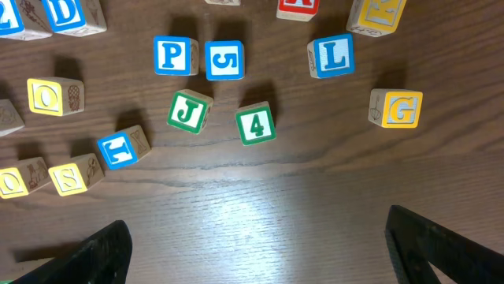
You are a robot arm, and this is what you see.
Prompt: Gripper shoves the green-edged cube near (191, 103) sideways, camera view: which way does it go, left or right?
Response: left

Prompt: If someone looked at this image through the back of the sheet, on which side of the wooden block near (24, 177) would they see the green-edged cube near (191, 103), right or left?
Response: left

